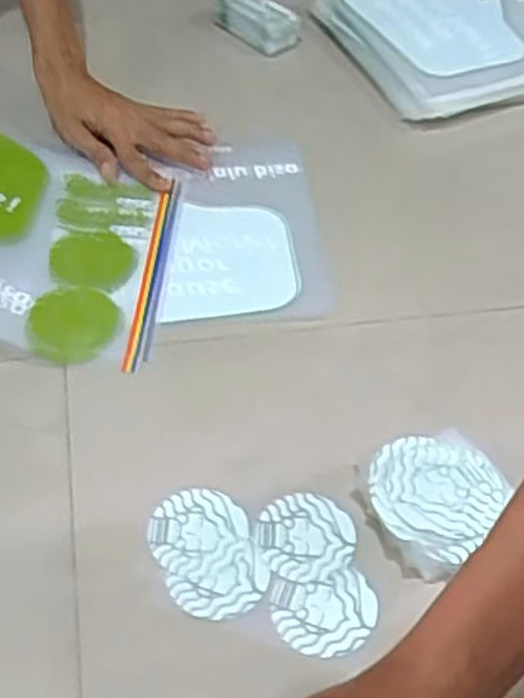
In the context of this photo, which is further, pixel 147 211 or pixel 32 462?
pixel 147 211

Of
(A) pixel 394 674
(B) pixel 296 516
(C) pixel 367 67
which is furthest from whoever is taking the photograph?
(C) pixel 367 67

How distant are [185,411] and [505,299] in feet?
0.985

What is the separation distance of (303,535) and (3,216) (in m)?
0.376

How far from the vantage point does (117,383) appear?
644mm

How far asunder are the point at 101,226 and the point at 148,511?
293 millimetres

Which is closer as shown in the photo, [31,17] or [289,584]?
[289,584]

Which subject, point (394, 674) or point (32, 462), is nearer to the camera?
point (394, 674)

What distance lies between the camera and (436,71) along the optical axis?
88.3 cm

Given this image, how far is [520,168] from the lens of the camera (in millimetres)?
892

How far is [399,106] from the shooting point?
2.858 ft

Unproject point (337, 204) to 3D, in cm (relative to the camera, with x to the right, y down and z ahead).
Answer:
(6.9, -13.0, 79.3)

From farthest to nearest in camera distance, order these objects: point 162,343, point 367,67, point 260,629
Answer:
point 367,67
point 162,343
point 260,629

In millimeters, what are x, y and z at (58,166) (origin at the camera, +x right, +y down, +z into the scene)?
(-184, -163, 788)

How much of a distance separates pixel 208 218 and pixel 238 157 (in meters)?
0.091

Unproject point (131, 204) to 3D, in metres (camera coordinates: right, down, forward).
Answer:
(-0.118, -0.127, 0.774)

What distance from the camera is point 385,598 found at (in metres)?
0.529

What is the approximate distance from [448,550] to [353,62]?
1.863 ft

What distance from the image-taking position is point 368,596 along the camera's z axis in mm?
529

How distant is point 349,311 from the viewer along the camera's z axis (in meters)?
0.714

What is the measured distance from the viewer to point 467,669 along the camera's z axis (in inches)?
12.81

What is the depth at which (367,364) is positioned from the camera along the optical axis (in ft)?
2.171

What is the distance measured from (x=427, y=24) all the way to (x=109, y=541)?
2.167ft
